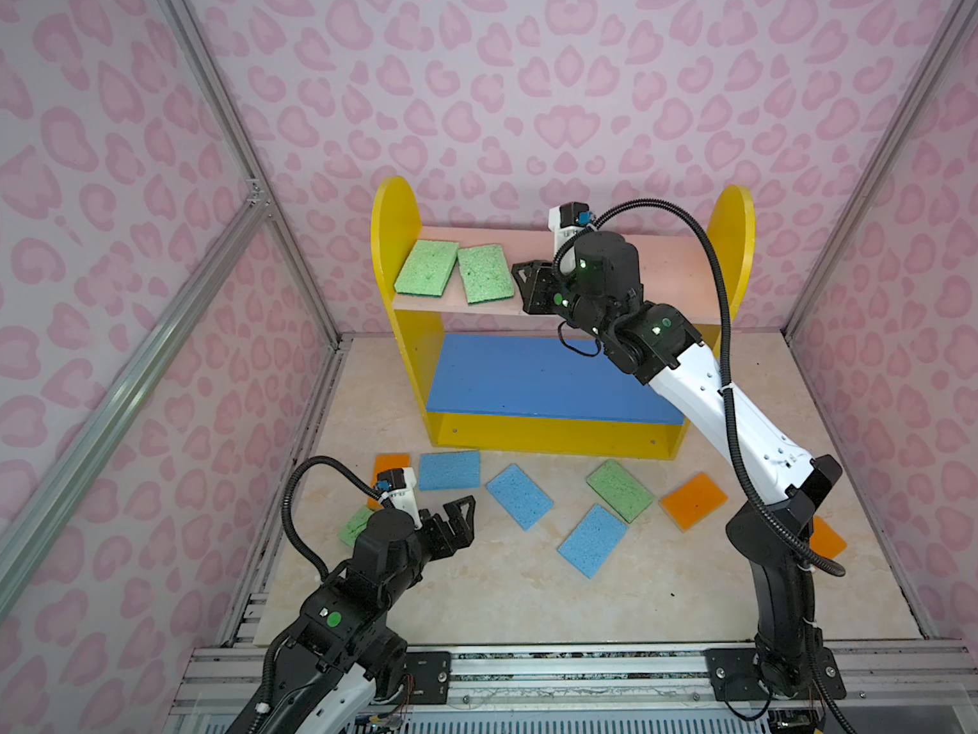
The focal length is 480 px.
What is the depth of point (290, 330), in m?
1.09
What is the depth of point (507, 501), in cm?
92.9
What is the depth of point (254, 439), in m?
0.95
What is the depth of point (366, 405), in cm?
110.1
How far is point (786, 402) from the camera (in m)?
1.09
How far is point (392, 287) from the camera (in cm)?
70.8
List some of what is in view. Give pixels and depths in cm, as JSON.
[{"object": "green sponge", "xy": [610, 480], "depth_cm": 94.8}, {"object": "aluminium base rail", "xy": [215, 677], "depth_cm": 76.8}, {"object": "left aluminium frame bars", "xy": [43, 485], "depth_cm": 53.7}]
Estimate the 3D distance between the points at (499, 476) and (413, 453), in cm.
19.0
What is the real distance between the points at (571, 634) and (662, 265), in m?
0.62
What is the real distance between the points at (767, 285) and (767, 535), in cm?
89.2
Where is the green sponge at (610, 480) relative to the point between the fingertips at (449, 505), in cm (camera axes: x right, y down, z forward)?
28.8, -0.5, 16.6
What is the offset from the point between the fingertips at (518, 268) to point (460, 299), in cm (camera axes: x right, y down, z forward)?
-8.7, 4.5, 0.2
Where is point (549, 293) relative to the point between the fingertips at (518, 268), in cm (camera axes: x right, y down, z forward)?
4.3, 5.2, -8.8
